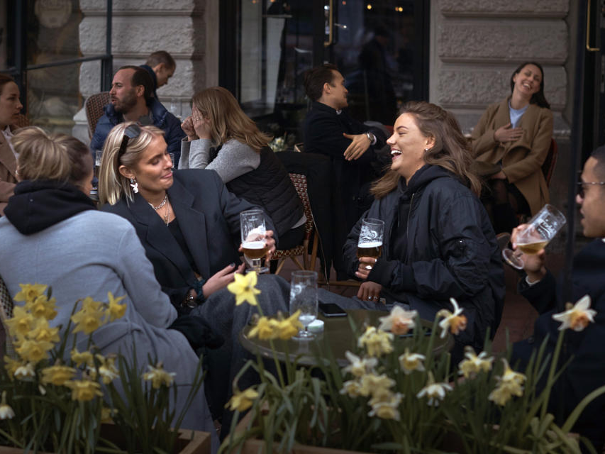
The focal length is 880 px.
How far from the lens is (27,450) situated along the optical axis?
2120 mm

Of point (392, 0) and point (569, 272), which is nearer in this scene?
point (569, 272)

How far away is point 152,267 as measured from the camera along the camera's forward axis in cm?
276

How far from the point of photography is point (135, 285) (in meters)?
2.74

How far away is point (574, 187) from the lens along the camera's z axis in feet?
6.76

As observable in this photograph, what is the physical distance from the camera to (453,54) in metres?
7.64

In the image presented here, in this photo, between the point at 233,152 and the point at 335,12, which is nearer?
the point at 233,152

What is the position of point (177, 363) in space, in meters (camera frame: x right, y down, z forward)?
(-0.40, 0.44, 2.83)

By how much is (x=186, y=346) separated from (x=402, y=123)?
1.38m

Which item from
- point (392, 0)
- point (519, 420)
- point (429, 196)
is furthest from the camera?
point (392, 0)

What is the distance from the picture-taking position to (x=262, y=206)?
16.9 ft

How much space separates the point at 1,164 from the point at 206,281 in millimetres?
2358

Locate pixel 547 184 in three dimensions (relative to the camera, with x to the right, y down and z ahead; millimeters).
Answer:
(1794, -315, 6483)

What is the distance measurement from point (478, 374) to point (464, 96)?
5850mm

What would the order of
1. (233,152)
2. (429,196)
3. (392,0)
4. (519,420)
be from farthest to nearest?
(392,0) > (233,152) > (429,196) > (519,420)

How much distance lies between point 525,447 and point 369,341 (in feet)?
1.54

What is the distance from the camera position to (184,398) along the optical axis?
279 cm

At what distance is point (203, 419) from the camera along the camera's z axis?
2.85 meters

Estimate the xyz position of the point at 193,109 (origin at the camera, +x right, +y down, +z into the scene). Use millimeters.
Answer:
(-633, -684, 5124)

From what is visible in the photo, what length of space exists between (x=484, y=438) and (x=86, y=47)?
714 centimetres

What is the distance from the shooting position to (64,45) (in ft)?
27.0

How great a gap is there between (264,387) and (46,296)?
617 millimetres

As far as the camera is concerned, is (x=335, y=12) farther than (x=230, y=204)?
Yes
